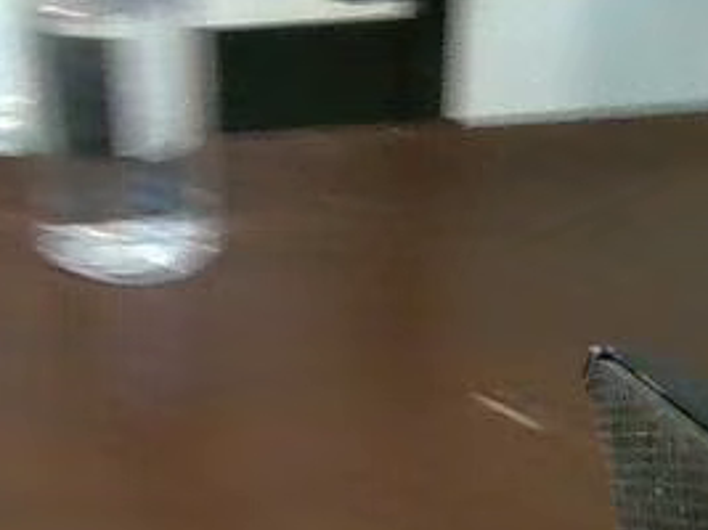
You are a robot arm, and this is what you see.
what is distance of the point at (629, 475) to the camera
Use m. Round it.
About 0.11 m.
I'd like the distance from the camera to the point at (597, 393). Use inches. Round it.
About 4 in from the camera.
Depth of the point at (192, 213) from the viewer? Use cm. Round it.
Maybe 44 cm.
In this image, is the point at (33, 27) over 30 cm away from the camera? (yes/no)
Yes.
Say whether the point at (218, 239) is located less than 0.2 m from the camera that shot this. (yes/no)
No.
